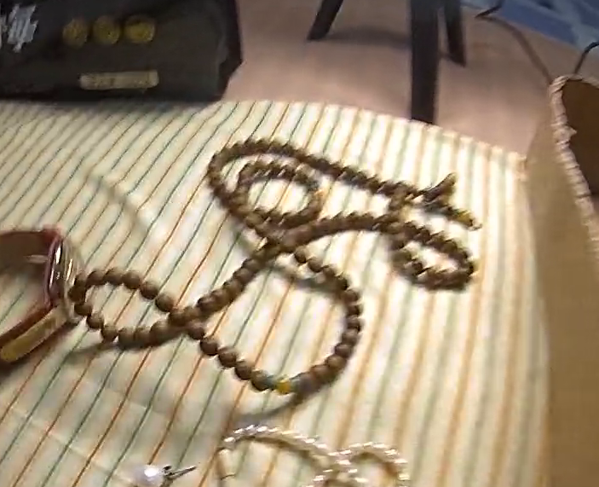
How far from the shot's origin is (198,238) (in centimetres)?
21.8

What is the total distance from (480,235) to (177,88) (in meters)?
0.18

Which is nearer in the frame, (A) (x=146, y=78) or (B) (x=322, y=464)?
(B) (x=322, y=464)

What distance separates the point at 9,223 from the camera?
22.0cm

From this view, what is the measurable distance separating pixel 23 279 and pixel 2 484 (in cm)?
9.1

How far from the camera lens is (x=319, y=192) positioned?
23.9 cm

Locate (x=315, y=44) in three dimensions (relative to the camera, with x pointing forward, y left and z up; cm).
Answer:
(36.9, -2.0, 14.6)

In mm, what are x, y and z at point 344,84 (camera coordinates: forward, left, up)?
(326, -33, 101)

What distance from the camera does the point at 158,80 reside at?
28.4 cm

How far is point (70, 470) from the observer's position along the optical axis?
0.14 meters

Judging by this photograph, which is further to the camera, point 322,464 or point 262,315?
point 262,315

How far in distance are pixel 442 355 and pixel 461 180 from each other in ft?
0.35

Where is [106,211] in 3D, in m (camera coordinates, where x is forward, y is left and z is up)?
(0.226, 0.086, 0.016)

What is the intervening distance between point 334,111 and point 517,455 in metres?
0.20

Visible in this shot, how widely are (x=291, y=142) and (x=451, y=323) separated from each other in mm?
123

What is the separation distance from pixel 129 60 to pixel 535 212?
0.22m

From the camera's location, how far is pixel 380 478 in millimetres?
153

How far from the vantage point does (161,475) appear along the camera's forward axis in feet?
0.47

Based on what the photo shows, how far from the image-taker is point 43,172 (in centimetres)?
24.6

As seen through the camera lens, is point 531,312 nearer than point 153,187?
Yes

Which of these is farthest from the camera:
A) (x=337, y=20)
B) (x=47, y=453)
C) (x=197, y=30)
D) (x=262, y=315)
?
(x=337, y=20)

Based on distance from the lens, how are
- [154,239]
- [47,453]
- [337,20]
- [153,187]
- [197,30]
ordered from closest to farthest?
[47,453], [154,239], [153,187], [197,30], [337,20]

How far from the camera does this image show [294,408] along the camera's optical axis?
167 millimetres
